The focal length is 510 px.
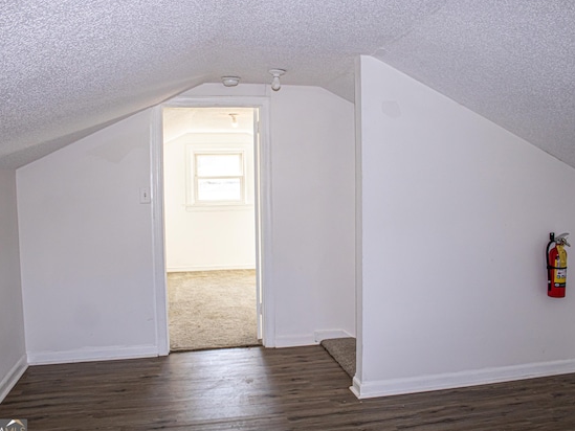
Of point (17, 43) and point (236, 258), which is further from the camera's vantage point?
point (236, 258)

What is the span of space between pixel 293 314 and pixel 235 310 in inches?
48.2

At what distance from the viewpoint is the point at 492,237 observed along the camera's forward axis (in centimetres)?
310

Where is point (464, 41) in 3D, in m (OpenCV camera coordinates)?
(0.79, -0.77, 2.25)

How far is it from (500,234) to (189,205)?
4.87 m

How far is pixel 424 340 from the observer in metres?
3.04

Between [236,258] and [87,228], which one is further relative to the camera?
[236,258]

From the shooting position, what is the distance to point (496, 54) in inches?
88.2

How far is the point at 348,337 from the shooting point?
13.0ft

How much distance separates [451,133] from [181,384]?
2268mm

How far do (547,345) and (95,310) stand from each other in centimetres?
308

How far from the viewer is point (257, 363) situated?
356 centimetres

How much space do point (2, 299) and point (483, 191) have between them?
2.98 m

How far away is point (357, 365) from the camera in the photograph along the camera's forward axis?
305 cm

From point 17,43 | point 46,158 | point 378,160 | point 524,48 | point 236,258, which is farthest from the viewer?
point 236,258

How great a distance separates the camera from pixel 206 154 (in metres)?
7.22

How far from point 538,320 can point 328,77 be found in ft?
6.91

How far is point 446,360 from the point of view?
10.1 feet

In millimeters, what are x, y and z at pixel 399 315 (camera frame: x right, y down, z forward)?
(664, 592, 3001)

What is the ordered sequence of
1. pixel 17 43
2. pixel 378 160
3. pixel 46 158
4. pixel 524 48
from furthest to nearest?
pixel 46 158
pixel 378 160
pixel 524 48
pixel 17 43

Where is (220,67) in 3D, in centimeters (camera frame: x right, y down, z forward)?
(-41, -90, 311)

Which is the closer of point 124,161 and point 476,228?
point 476,228

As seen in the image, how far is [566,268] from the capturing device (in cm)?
312
